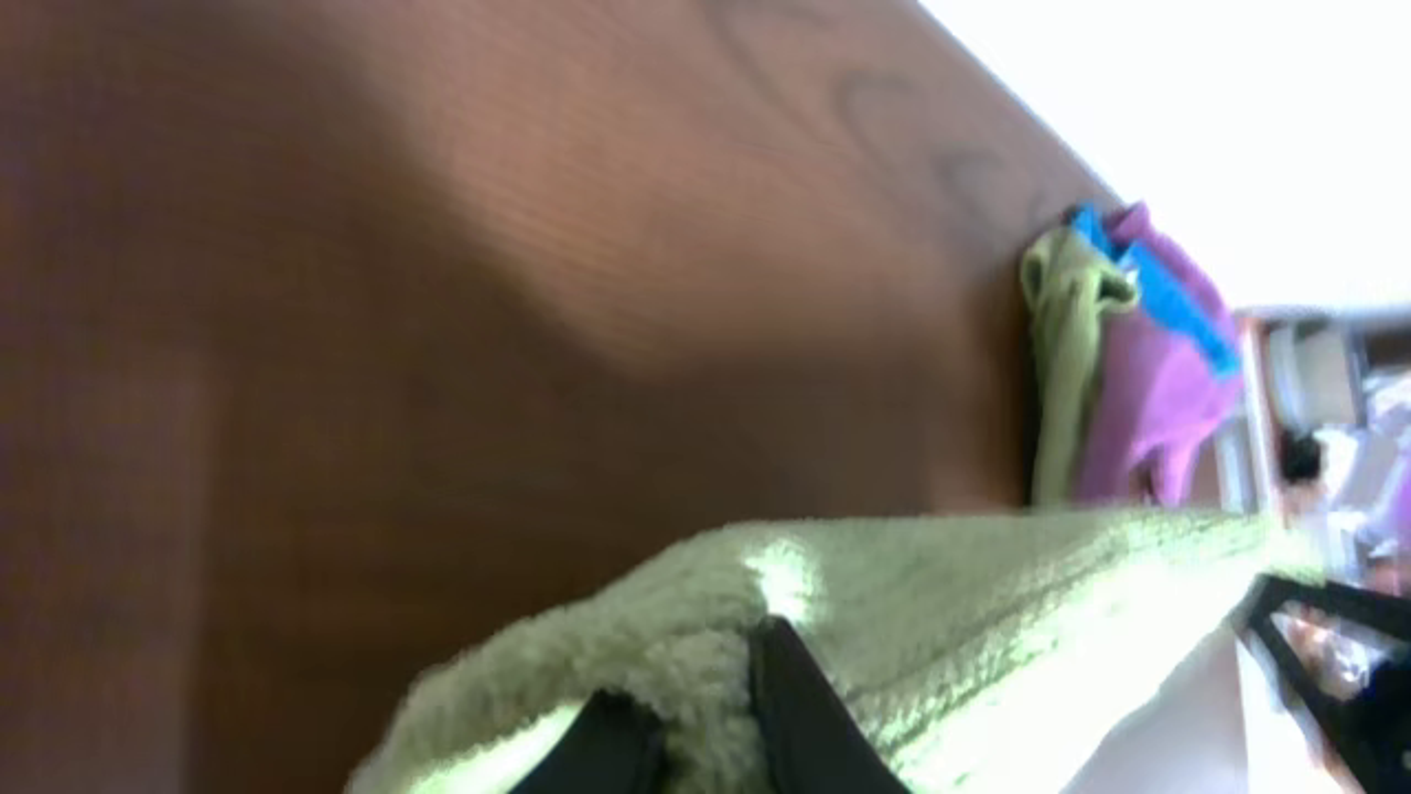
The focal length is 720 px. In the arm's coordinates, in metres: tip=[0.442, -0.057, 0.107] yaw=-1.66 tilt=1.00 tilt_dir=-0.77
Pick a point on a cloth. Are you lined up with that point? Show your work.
Cloth: pixel (1081, 290)
Where the gripper would land if it went straight down: (371, 616)
Gap right in the image ≈ 0.378 m
Gap up in the image ≈ 0.186 m
Image right, in the arm's axes = (cos(yaw), sin(yaw)) = (cos(-1.66), sin(-1.66)) = (-0.089, -0.996)
Image up, in the arm's axes = (-sin(yaw), cos(yaw)) = (0.996, -0.089)
Move = gap right × image right + gap up × image up = 0.378 × (-0.089, -0.996) + 0.186 × (0.996, -0.089) = (0.152, -0.393) m
New position = tip + move = (0.442, -0.057) + (0.152, -0.393) = (0.594, -0.450) m
Distance to move = √(0.152² + (-0.393)²) = 0.421 m
Lined up (within 0.02 m)? 0.421 ≥ 0.02, so no
